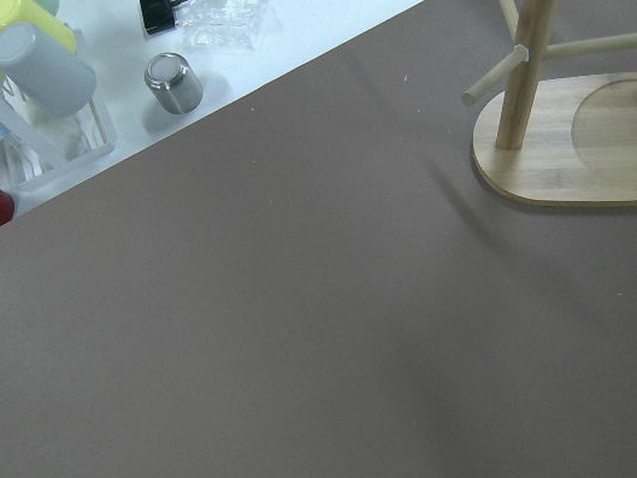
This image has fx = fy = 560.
The metal tin at (174, 82) has a width of 0.06 m.
